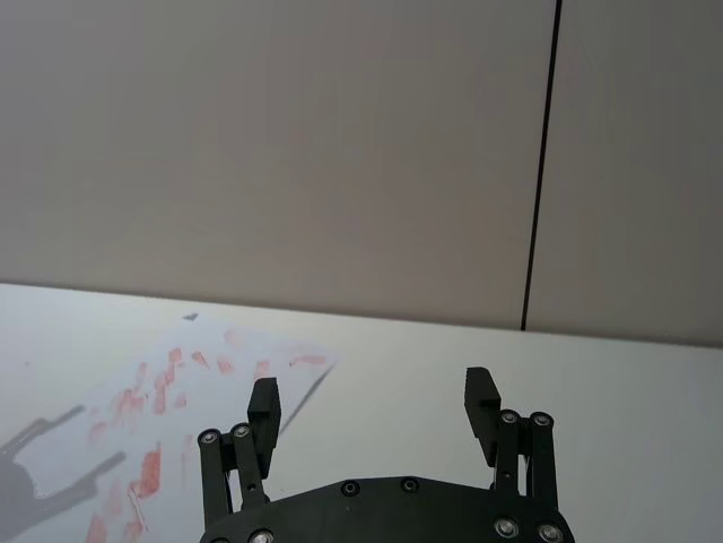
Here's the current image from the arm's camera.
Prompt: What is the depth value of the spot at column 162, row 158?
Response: About 52.4 centimeters

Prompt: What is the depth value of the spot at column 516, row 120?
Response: About 41.8 centimeters

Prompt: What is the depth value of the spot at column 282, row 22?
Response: About 43.7 centimeters

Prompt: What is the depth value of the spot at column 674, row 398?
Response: About 37.0 centimeters

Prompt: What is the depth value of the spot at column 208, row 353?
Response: About 44.4 centimeters

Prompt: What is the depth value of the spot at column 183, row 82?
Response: About 48.4 centimeters

